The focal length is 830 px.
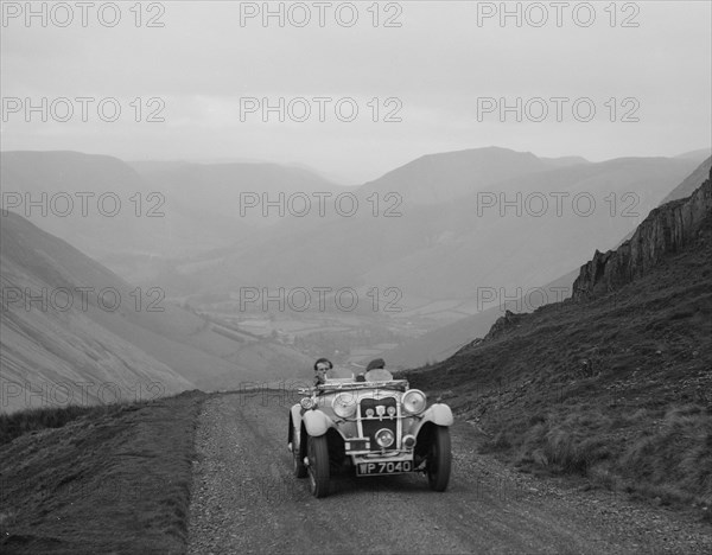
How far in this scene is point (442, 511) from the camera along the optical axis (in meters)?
14.0

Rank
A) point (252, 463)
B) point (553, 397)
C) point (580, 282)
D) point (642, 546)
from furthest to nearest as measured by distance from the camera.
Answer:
point (580, 282), point (553, 397), point (252, 463), point (642, 546)

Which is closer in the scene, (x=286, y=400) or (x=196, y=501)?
(x=196, y=501)

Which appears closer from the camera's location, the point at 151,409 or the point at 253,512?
the point at 253,512

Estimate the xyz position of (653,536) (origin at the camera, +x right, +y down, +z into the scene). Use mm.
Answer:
(4487, 3914, 12555)

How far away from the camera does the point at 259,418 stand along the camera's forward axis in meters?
29.8

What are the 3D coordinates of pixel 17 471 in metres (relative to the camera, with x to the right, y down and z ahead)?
(-11.18, 6.40, 27.44)

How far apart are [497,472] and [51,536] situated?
940 centimetres

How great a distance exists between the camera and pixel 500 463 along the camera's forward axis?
19.8 meters

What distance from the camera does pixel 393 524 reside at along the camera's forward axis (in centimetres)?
1325

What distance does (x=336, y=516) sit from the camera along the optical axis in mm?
14086

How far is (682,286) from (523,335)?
8.13 m

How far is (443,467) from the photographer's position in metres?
15.4

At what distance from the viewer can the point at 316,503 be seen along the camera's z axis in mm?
15211

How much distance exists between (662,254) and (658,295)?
282 inches

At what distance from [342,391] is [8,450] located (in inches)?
903

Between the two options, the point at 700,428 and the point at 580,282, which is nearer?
the point at 700,428

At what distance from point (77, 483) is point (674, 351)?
16651mm

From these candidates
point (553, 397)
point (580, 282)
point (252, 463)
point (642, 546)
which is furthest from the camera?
point (580, 282)

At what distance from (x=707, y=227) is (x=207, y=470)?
998 inches

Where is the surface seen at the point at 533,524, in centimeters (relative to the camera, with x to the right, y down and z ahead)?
(280, 391, 1315)

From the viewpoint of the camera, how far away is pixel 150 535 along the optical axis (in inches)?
534

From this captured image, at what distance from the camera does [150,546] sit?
12906 millimetres
